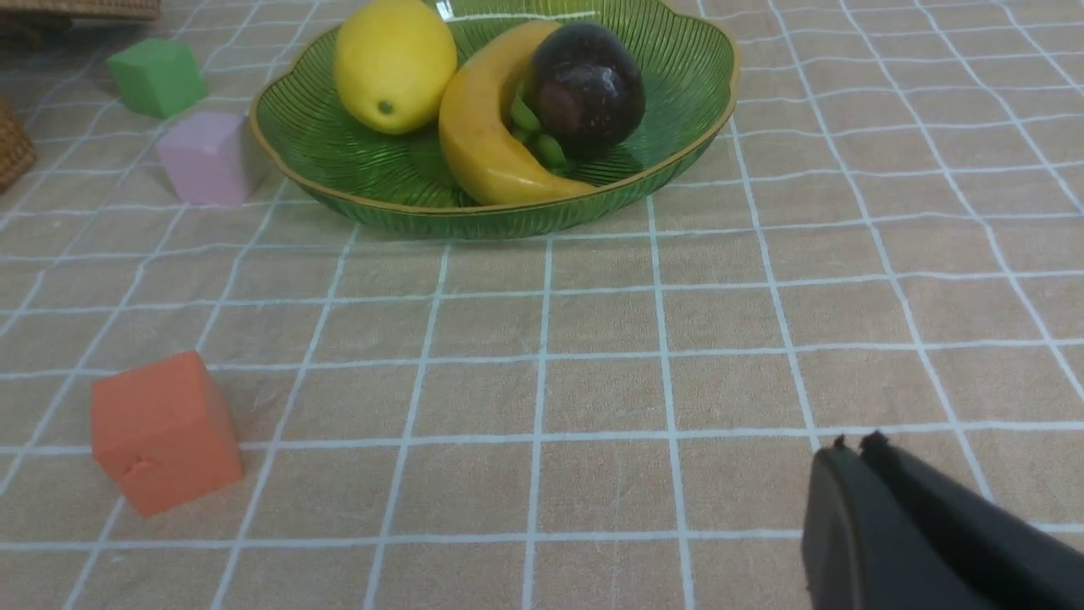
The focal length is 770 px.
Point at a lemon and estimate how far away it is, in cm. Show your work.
Pixel: (396, 62)
Opposite edges: (333, 67), (456, 67)
Size in pixels = 456 − 333 = 123 px
Physical size ≈ 6.3 cm
Distance from the camera = focal length × physical size / size in pixels = 770 × 6.3 / 123 = 39.4 cm
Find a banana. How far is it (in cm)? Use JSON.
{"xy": [502, 176], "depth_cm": 34.3}
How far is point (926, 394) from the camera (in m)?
0.270
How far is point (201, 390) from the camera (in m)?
0.256
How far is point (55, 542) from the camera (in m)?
0.258
